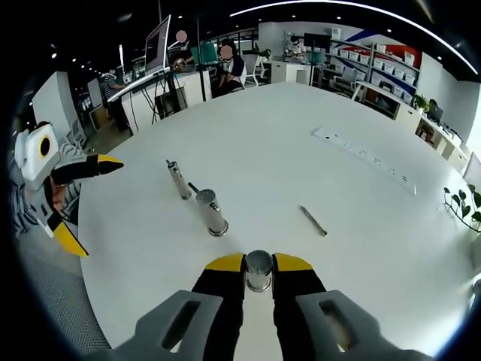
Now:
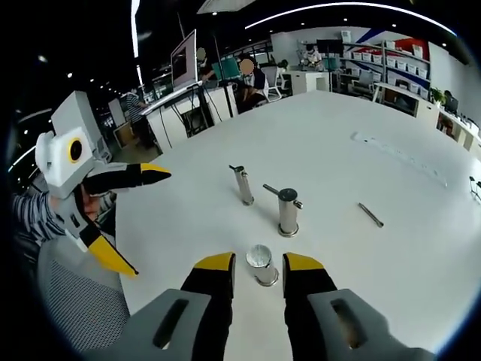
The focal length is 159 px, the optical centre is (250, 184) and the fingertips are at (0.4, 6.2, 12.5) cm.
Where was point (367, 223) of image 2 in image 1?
[308, 230]
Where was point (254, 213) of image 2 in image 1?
[191, 209]
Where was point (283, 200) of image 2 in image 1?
[200, 202]
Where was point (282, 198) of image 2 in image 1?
[200, 199]
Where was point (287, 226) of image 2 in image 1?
[213, 226]
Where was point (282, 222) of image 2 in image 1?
[208, 222]
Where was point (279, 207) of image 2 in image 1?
[201, 207]
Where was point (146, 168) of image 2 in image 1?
[103, 159]
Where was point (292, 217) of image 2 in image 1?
[216, 218]
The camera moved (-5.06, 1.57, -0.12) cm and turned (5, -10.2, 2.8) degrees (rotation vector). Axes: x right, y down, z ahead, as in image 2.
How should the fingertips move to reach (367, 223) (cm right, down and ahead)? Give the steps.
Same point in image 1: (308, 230)
Lens distortion: too large to triangulate
Depth ≈ 16.7 cm
Right of the camera ≈ 15.9 cm
Down from the camera ≈ 5.3 cm
From the fingertips = (right, down, depth) - fingertips = (15.9, 5.3, 16.7) - (0.4, 6.2, 12.5) = (15.5, -0.9, 4.2) cm
Between the fingers? no
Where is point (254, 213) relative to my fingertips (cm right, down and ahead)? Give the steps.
Same point in image 1: (191, 209)
Lens distortion: too large to triangulate
Depth ≈ 22.3 cm
Right of the camera = (x - centre x) · depth / focal length = (254 - 250) · 22.3 / 159 = 0.6 cm
Down from the camera = (y - centre y) · depth / focal length = (213 - 184) · 22.3 / 159 = 4.1 cm
From the fingertips = (right, down, depth) - fingertips = (0.6, 4.1, 22.3) - (0.4, 6.2, 12.5) = (0.2, -2.1, 9.8) cm
Between the fingers? no
